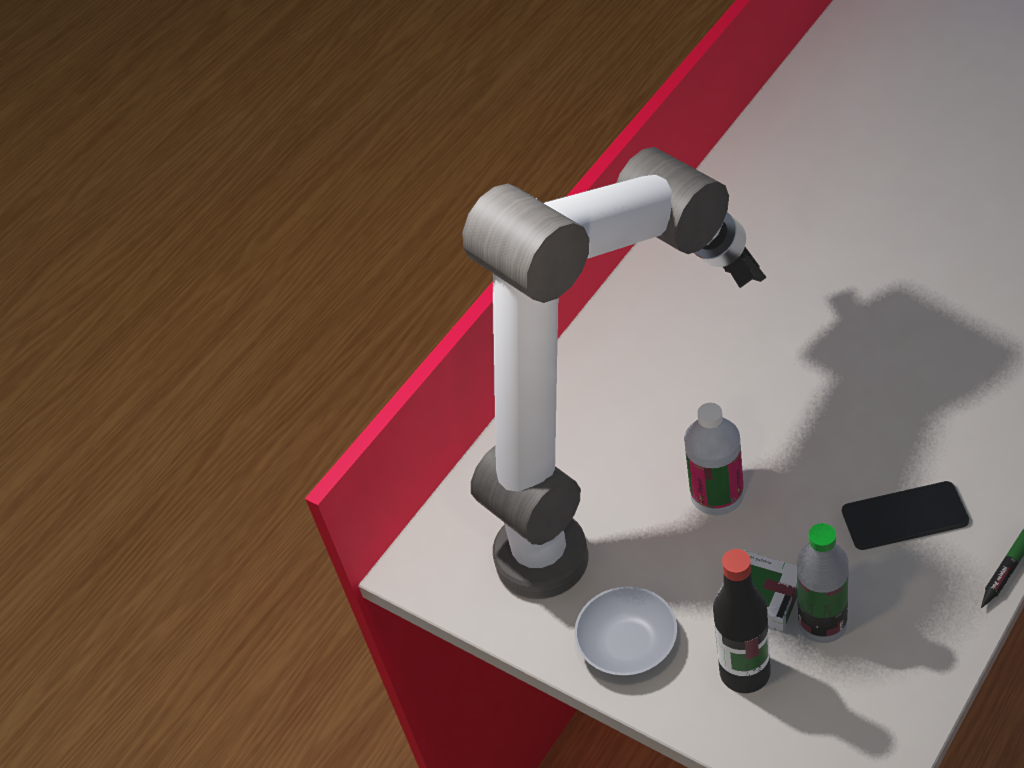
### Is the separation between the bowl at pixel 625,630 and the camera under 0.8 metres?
no

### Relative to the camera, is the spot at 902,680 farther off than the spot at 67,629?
no

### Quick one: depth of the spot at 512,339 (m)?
1.68 metres

